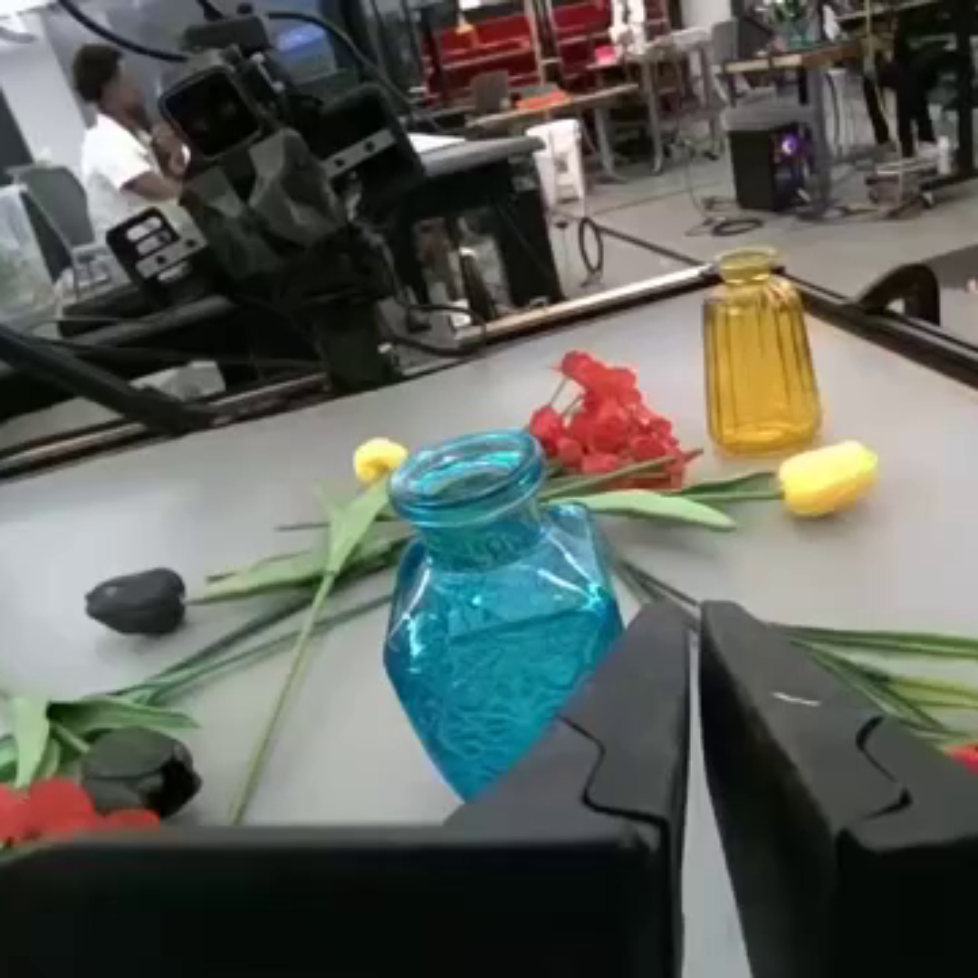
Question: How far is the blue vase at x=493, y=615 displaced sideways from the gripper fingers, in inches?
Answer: 1.7 inches to the left

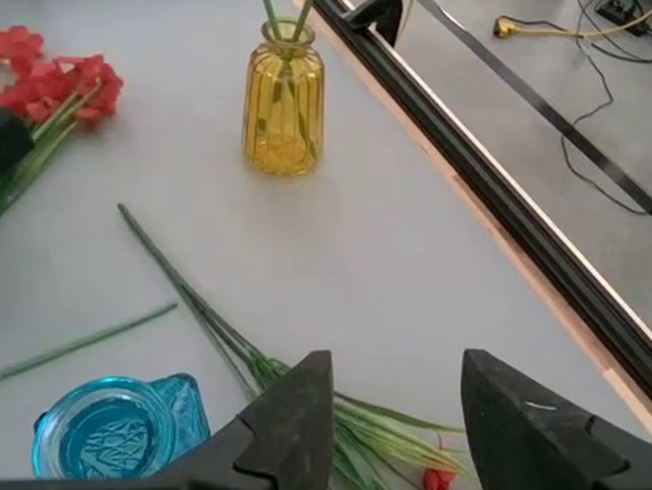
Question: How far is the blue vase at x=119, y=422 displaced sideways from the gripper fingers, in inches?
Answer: 3.7 inches to the left

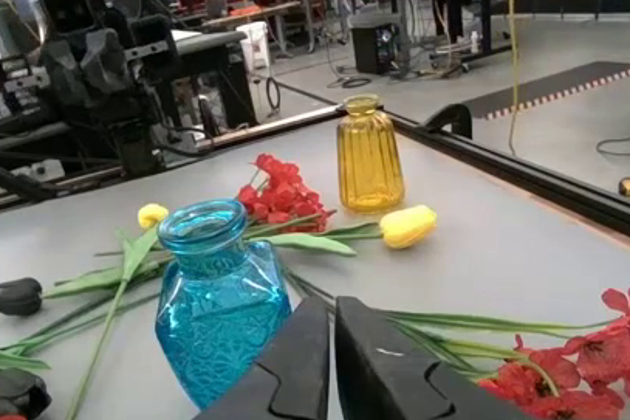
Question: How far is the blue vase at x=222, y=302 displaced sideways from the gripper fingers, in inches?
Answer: 1.6 inches to the left

